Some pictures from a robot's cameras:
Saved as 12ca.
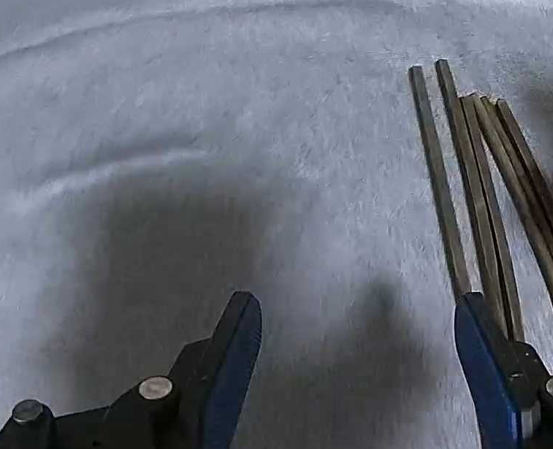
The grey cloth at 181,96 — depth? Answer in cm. 21.3
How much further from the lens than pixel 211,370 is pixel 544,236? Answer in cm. 9.0
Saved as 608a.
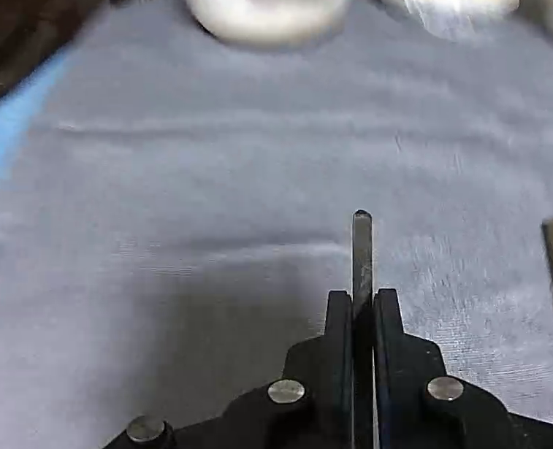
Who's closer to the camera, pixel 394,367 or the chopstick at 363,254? pixel 394,367
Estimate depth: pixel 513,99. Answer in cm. 35.1
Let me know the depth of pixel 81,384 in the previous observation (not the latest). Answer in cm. 15.5
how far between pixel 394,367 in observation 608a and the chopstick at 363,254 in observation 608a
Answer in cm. 5.8
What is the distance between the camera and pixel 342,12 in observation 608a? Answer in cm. 44.4
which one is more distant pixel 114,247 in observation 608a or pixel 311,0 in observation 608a pixel 311,0 in observation 608a
